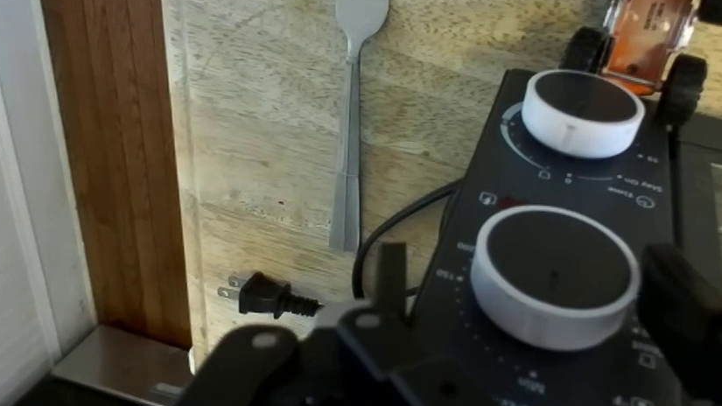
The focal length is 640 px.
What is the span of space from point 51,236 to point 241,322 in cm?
150.9

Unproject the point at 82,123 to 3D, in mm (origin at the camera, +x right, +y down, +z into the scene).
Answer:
(-697, -200, 1679)

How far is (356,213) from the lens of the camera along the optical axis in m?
0.369

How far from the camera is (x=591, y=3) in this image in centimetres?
27.5

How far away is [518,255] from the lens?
0.535 ft

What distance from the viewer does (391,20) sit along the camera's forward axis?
1.017 feet

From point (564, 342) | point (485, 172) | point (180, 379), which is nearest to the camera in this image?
point (564, 342)

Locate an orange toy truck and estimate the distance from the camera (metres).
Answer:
[653,14], 0.242 metres

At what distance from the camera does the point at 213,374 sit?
0.107m

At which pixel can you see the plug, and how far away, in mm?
[266,295], 414 mm

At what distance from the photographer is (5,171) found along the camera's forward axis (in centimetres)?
158.1

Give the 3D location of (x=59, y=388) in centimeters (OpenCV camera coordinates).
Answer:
(-82.7, 51.2, 184.8)

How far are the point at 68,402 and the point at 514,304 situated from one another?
1.928m

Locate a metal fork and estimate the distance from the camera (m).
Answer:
(350, 92), 0.325 m

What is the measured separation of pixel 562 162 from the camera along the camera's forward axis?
224 millimetres

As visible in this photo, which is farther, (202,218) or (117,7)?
(117,7)

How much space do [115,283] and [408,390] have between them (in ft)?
6.511

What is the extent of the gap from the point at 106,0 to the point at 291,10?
1.317 metres

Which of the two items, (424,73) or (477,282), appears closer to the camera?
(477,282)

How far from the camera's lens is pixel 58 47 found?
1587 millimetres
